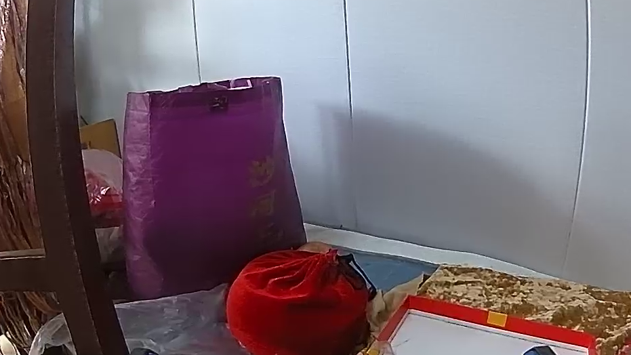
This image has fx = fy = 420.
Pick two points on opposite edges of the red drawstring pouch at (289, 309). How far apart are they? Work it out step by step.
Actual span ≈ 16.7 cm
Edge pixels: (226, 310), (366, 308)
Apparent span = √((366 - 226)² + (310 - 308)²) = 140 px
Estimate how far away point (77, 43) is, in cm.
112.2
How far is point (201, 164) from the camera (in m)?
0.478
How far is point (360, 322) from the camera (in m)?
0.490
